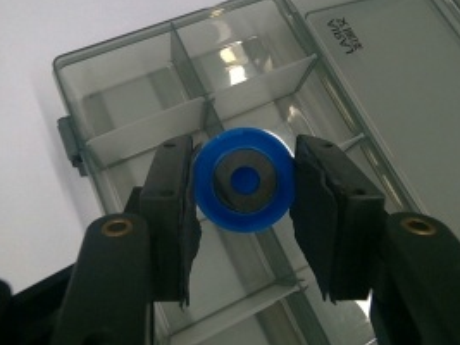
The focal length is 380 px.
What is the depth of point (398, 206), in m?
0.18
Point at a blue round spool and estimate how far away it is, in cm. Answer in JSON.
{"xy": [245, 137], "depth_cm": 8.8}
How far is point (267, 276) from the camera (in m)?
0.20
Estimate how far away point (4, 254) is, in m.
0.19
